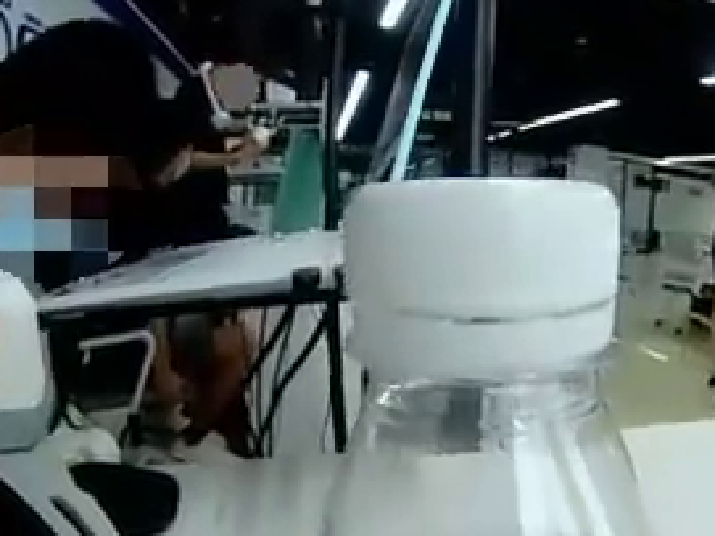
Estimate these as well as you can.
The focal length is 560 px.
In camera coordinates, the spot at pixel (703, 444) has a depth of 0.380 m.
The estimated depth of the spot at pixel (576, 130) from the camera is 4.897 m.
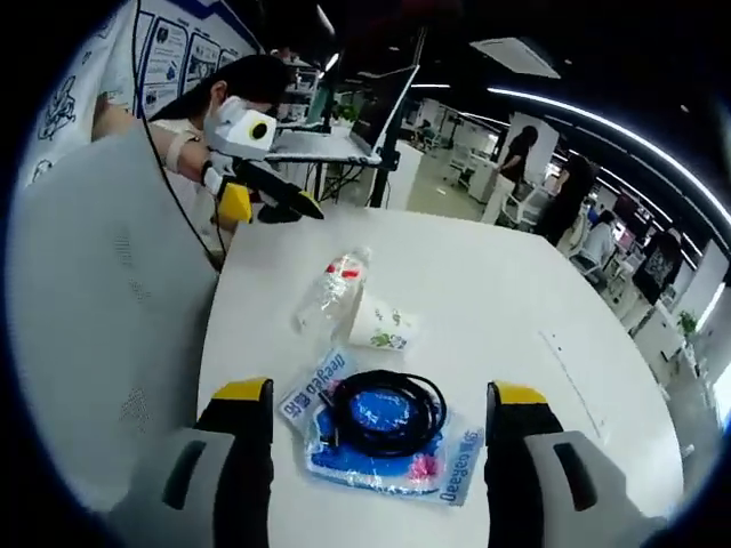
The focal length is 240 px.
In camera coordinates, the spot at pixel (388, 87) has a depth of 0.462 m.
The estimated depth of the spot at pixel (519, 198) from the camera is 2.507 m.
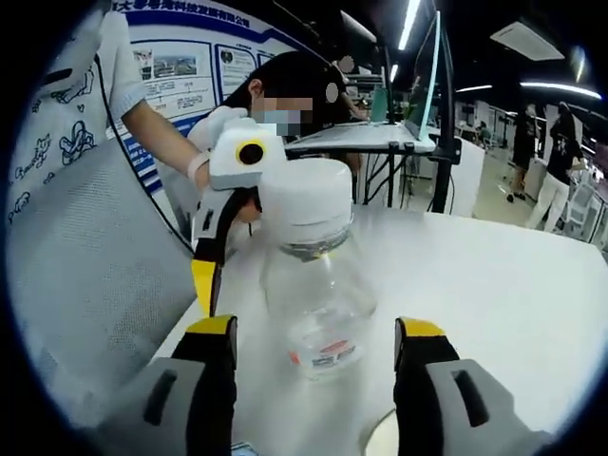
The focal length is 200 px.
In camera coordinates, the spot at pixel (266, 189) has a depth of 0.062 m.
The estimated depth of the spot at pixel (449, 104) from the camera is 0.294 m.
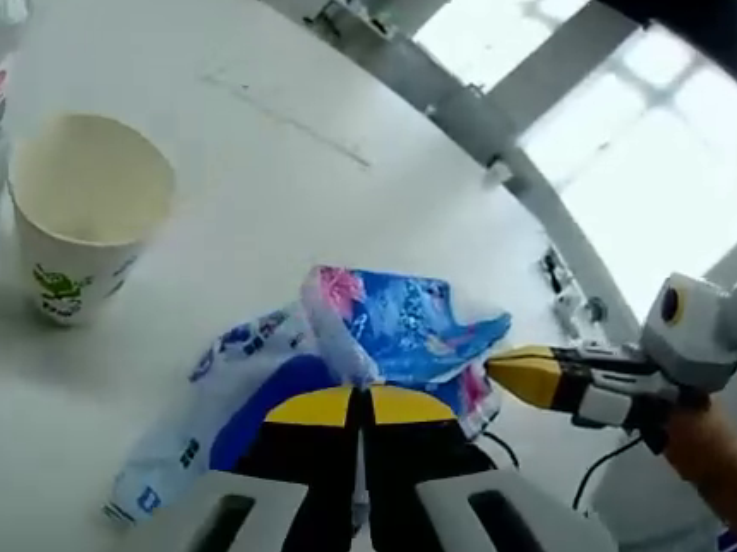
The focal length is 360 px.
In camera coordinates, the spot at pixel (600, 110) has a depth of 2.087 m.
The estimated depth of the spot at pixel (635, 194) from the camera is 1.883 m.
